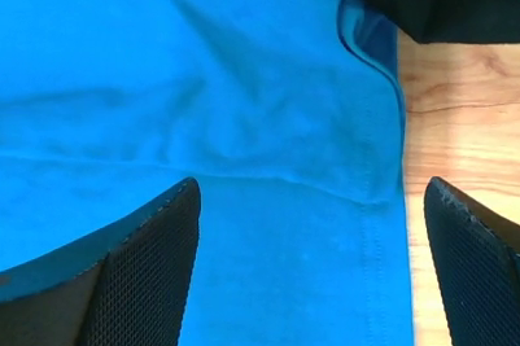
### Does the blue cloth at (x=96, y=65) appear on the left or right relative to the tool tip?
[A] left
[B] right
[A] left

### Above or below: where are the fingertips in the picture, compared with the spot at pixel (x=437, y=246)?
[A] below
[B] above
[B] above

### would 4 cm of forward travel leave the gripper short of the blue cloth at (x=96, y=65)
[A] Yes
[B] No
[A] Yes

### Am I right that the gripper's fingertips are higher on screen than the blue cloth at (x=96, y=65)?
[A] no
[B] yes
[A] no

